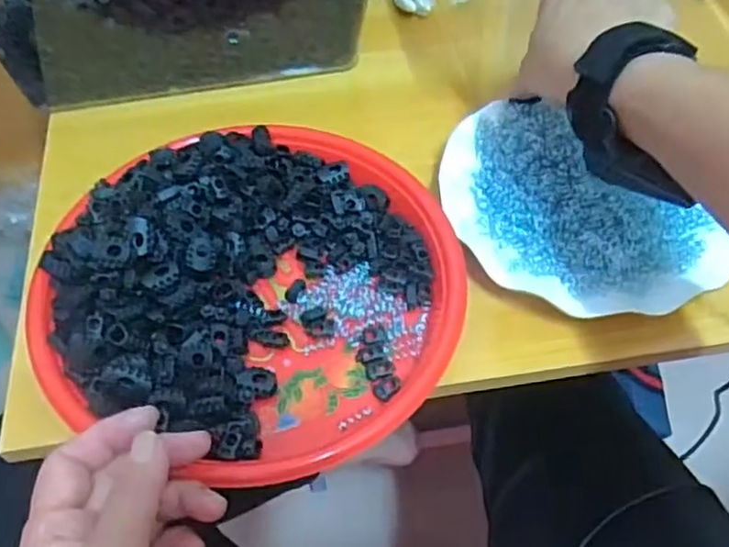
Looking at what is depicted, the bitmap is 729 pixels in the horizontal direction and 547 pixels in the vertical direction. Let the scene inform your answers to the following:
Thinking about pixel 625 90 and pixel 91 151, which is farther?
pixel 91 151

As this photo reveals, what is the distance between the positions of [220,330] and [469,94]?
0.28 metres

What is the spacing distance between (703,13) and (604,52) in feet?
1.17

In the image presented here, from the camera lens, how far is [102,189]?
1.360 ft

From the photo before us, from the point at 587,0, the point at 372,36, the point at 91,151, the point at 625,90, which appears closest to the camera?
the point at 625,90

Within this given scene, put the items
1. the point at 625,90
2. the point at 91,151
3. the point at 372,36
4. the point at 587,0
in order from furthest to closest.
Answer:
the point at 372,36, the point at 91,151, the point at 587,0, the point at 625,90

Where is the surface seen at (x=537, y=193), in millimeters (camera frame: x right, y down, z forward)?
(109, -50, 422)

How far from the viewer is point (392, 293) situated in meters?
0.40

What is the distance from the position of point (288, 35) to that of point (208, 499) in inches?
13.34

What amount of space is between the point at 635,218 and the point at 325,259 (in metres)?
0.19

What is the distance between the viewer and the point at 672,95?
291mm

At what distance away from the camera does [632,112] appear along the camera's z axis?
314mm

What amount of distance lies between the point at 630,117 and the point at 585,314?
0.12 meters

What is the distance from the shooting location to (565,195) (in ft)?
1.38

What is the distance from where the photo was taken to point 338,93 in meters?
0.55

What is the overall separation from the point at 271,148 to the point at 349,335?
0.14 m

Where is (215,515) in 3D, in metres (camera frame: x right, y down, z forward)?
(-0.065, 0.105, 0.295)

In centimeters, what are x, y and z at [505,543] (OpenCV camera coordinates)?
(9.8, 18.8, 46.8)

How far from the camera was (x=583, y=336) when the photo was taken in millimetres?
392

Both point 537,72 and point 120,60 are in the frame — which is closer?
point 537,72

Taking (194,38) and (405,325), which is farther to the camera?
(194,38)

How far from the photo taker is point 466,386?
1.329 feet

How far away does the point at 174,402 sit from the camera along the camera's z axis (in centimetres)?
34.5
